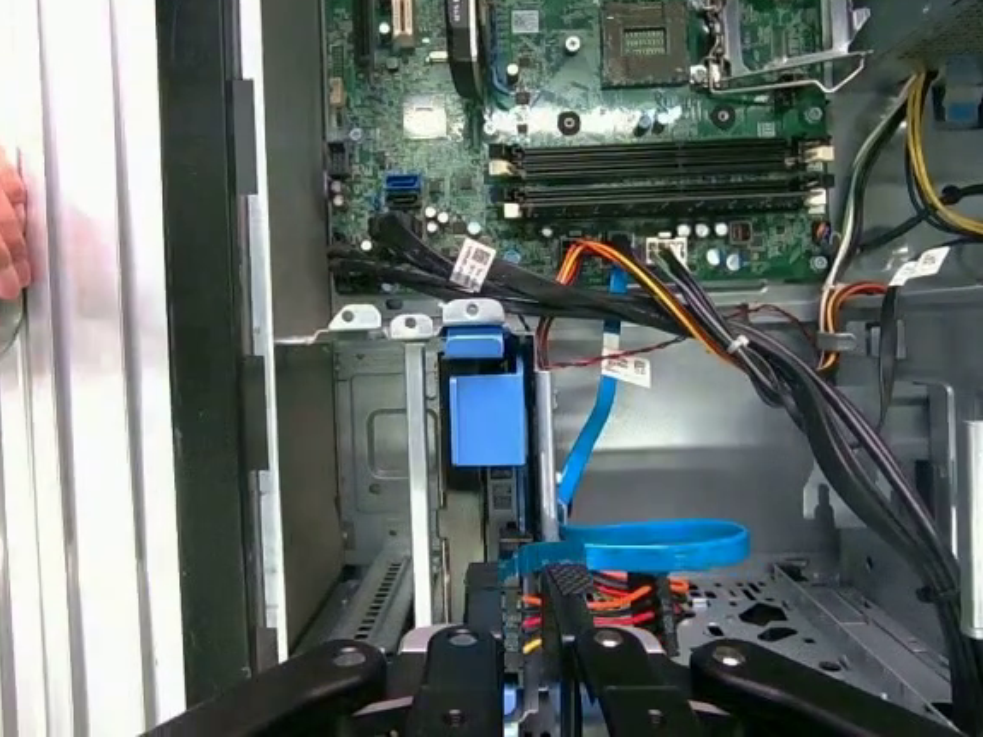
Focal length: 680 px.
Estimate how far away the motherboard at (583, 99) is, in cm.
33.2
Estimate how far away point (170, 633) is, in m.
0.36
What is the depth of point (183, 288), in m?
0.18
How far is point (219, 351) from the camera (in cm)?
18.1
